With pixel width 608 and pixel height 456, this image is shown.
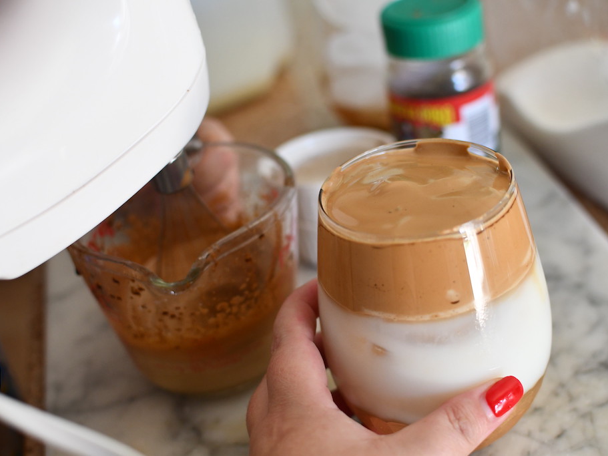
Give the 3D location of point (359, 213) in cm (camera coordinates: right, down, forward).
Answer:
(3, -1, 30)

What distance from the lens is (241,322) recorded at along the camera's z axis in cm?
43

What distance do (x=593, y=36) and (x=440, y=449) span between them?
56 centimetres

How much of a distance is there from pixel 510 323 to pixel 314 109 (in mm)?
646

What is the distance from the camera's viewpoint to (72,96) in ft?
0.99

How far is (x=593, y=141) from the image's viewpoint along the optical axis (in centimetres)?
59

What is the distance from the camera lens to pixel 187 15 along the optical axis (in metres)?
0.36

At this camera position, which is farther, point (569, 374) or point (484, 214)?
point (569, 374)

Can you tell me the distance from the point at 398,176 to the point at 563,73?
1.50 ft

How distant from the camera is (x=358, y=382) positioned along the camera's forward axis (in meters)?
0.33

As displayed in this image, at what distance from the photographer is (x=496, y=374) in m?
0.31

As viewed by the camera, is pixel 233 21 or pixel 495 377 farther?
pixel 233 21

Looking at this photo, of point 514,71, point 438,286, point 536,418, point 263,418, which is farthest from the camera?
point 514,71

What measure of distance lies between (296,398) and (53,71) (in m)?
0.20

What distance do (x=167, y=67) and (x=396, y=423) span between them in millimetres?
218

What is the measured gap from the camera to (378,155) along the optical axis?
357mm

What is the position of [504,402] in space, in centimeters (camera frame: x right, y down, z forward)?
(9, 8, 30)

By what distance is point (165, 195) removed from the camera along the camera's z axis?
46cm

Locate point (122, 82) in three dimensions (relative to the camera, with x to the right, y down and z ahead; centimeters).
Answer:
(-9, -7, 31)

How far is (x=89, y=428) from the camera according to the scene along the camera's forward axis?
1.56 ft

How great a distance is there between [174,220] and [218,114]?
0.47 m

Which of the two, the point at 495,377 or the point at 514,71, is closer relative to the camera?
the point at 495,377

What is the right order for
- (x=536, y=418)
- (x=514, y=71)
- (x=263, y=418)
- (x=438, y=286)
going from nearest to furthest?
1. (x=438, y=286)
2. (x=263, y=418)
3. (x=536, y=418)
4. (x=514, y=71)
